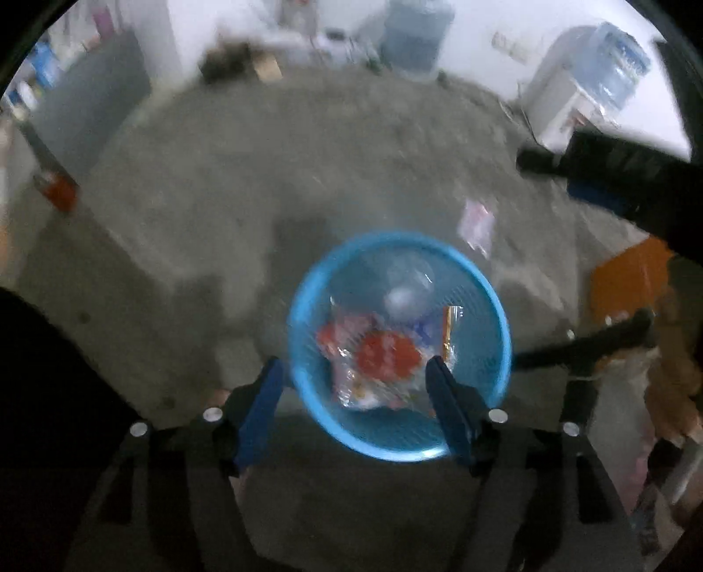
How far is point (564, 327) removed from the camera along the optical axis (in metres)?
0.50

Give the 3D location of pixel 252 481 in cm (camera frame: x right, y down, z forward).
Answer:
(-16.9, 31.8, 35.9)

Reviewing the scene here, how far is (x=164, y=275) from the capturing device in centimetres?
43.8

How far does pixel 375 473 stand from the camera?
0.39 meters

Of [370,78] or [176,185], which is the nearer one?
[176,185]

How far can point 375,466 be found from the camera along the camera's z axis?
39.1 centimetres

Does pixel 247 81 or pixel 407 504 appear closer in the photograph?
pixel 407 504

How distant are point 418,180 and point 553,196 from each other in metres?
0.50

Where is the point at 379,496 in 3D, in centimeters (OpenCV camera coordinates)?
(4.8, 34.4, 36.7)

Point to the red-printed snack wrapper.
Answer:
[378, 361]

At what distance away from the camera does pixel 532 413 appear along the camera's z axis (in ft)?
1.40

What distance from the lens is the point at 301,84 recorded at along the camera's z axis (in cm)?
64.6

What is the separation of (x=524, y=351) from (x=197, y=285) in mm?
662

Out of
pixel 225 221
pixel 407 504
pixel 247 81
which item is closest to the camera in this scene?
pixel 407 504

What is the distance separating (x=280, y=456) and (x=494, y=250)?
591 mm

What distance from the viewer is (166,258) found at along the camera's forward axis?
17.65 inches

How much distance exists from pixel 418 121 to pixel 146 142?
812 mm

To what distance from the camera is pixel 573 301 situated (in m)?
0.53
